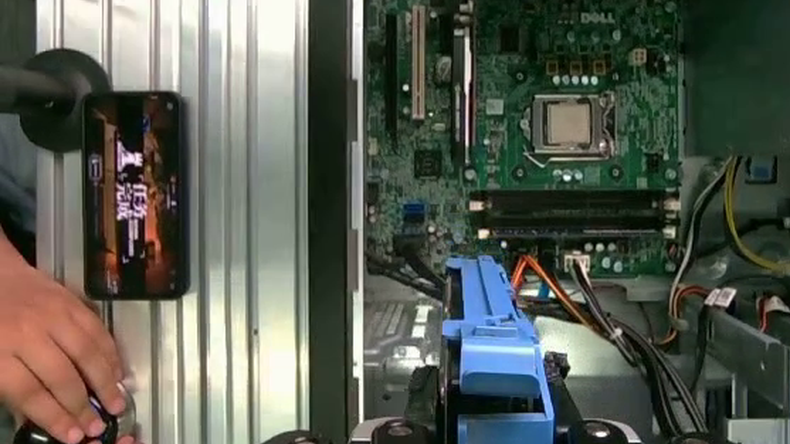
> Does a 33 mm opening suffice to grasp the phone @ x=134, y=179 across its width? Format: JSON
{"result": false}
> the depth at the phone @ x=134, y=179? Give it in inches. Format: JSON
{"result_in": 17.3}
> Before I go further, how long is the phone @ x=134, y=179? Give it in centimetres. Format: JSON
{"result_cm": 16.3}
